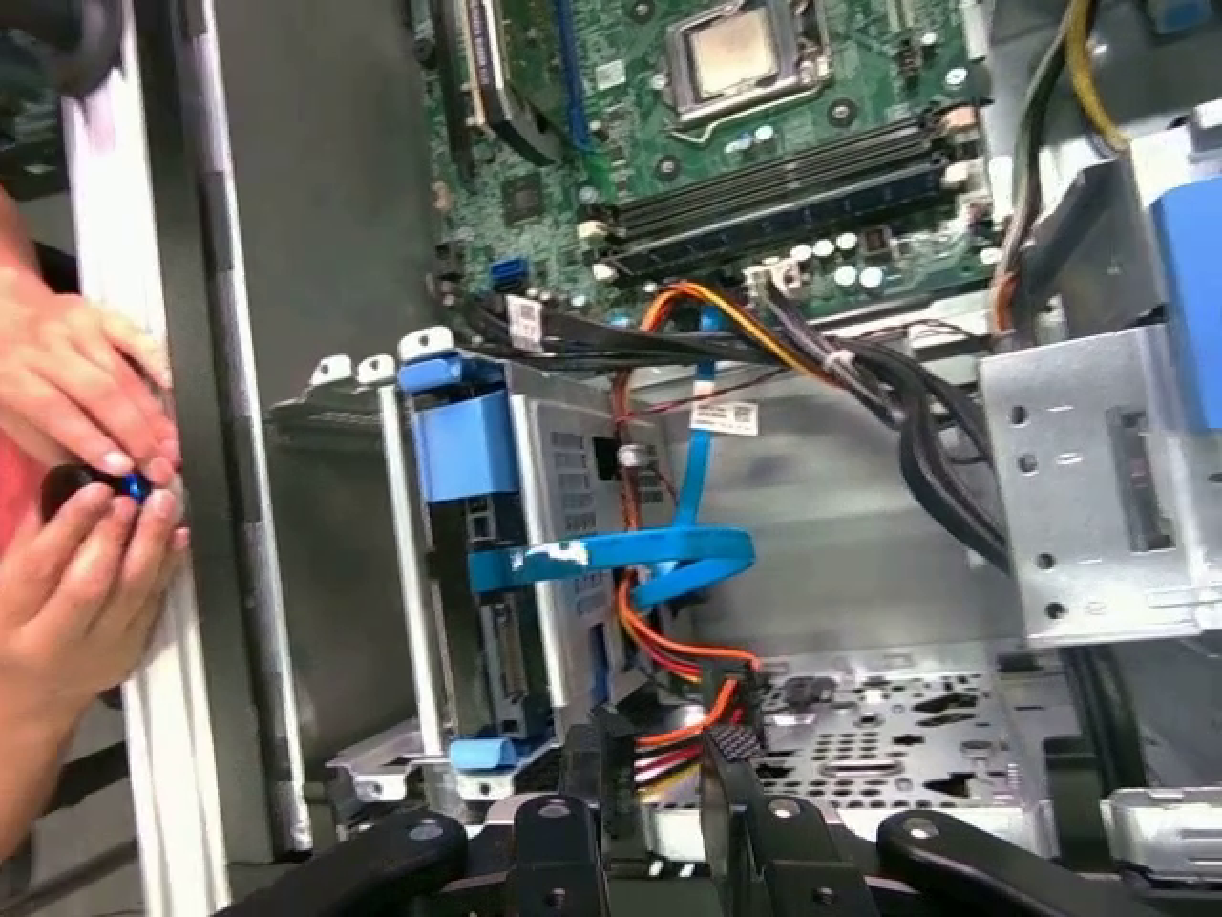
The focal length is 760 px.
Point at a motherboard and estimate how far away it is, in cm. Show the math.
Pixel: (631, 144)
Opposite edges: (432, 161), (984, 161)
Span in pixels = 984 - 432 = 552 px
Actual span ~ 25.4 cm
Depth = focal length * actual span / span in pixels = 760 * 25.4 / 552 = 35.0 cm
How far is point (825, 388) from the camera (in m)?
0.328
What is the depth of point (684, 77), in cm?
33.0
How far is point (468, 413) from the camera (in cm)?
21.0
